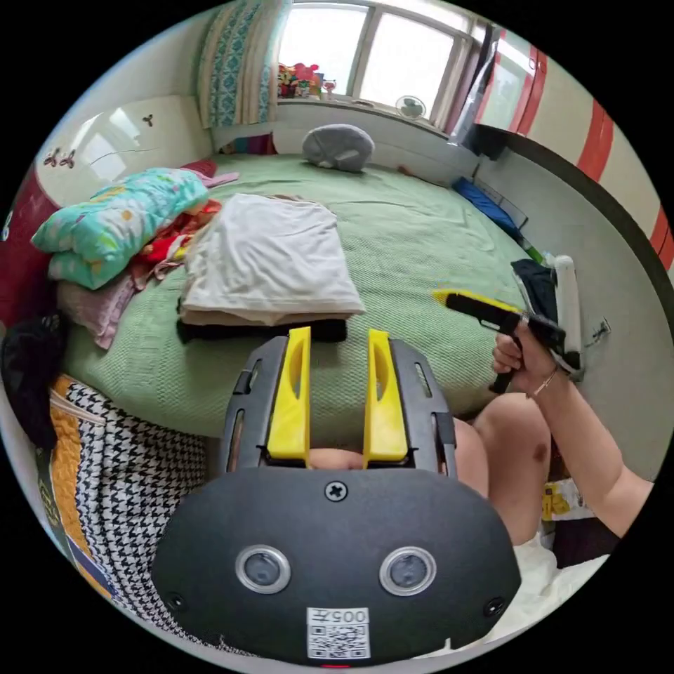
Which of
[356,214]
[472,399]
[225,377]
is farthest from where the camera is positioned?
[356,214]

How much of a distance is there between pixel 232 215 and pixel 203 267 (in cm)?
14.8

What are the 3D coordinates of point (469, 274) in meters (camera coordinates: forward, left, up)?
(0.601, -0.467, 0.242)

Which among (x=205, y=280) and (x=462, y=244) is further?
(x=462, y=244)

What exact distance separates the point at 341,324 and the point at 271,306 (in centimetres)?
13.3

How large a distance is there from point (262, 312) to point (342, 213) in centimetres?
56.5

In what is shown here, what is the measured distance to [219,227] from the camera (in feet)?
1.033

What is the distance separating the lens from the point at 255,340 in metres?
0.368

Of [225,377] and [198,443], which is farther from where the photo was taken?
[198,443]

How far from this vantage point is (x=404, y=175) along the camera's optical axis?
135.5cm

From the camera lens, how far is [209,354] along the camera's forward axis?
34.0cm

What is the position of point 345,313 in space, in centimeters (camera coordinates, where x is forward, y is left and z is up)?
(36.8, -1.0, 5.2)

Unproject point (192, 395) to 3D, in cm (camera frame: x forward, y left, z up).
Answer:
(30.6, 28.4, -10.4)

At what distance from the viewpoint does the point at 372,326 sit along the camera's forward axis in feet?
1.413

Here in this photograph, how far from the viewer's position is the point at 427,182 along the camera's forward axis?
1355mm

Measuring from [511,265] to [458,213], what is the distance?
0.597m

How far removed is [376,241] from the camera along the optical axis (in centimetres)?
58.7

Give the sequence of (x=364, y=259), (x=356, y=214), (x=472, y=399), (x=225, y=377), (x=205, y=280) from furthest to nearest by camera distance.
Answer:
(x=356, y=214) → (x=364, y=259) → (x=472, y=399) → (x=225, y=377) → (x=205, y=280)

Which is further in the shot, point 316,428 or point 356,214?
point 356,214

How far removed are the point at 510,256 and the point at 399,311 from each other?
97.3 centimetres

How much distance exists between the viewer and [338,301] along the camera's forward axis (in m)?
0.352

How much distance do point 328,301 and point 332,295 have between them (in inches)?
0.51

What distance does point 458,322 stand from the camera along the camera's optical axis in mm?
480
